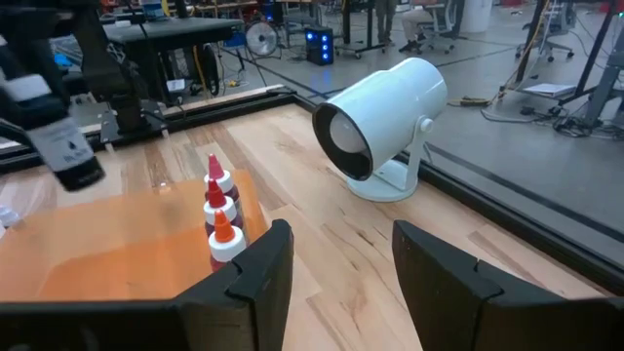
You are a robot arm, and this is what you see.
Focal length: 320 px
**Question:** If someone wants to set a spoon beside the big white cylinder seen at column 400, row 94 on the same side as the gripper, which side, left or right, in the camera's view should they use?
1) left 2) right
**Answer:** 1

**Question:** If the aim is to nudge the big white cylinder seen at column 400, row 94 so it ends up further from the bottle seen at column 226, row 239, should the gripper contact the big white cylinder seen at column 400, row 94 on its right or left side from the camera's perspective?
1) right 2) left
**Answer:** 2

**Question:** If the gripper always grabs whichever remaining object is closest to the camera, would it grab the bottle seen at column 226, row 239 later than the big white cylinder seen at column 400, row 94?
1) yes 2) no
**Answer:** 2

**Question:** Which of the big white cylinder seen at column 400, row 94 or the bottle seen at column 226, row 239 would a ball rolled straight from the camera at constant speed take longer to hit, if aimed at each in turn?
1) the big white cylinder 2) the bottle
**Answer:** 1

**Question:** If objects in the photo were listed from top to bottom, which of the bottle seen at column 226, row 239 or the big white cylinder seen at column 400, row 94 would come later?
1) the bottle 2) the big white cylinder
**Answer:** 1

